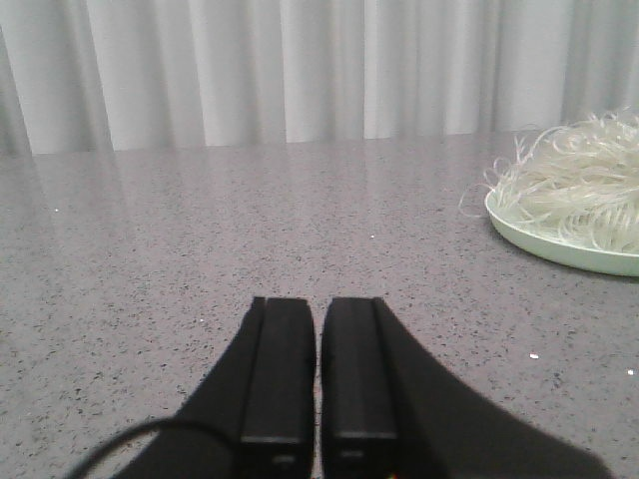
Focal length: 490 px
Q: Pick the nearer of the spot at pixel column 547, row 413 and the spot at pixel column 21, row 283.
A: That's the spot at pixel column 547, row 413.
Q: Pick the nearer of the spot at pixel column 349, row 308 and the spot at pixel column 145, row 318.
A: That's the spot at pixel column 349, row 308.
Q: Pick the nearer of the spot at pixel column 457, row 303 and the spot at pixel column 79, row 208.
A: That's the spot at pixel column 457, row 303.
Q: I want to know how far the spot at pixel column 79, row 208 is from the spot at pixel column 536, row 329.
A: It comes to 471 mm.
Q: The spot at pixel column 536, row 329 is how far from the camera?
A: I'd say 280 mm.
